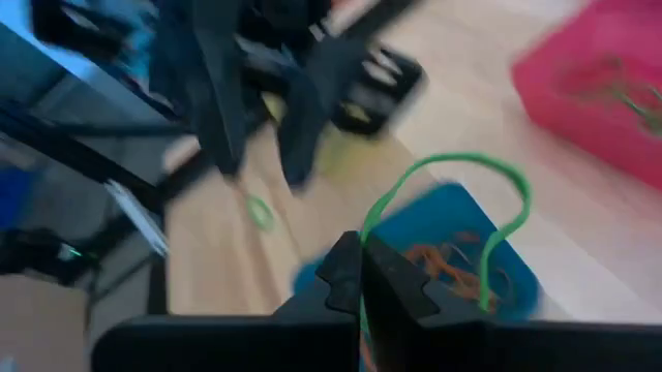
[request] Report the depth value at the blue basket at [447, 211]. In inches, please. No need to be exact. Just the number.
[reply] 13
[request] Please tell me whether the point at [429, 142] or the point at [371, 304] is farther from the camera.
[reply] point at [429, 142]
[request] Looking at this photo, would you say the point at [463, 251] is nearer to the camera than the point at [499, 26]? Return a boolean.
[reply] True
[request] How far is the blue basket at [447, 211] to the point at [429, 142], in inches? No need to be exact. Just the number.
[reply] 5
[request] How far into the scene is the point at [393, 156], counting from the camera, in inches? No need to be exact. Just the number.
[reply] 17
